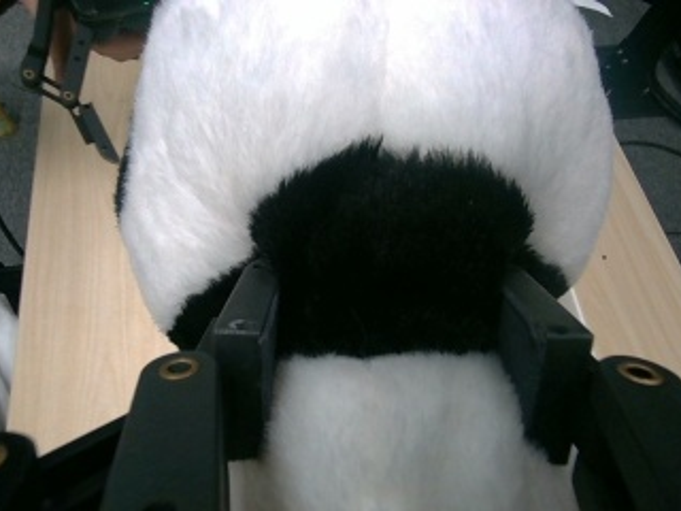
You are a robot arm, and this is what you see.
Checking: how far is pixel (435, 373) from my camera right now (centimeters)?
7.7 centimeters, roughly.

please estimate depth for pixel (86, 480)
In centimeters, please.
Estimated at 6.1 centimeters.

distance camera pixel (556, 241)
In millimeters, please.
96 millimeters, roughly.

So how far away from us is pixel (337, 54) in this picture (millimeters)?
Roughly 93 millimeters.

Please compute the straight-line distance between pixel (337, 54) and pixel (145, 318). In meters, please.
~0.341 meters

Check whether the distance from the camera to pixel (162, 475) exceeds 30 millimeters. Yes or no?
Yes

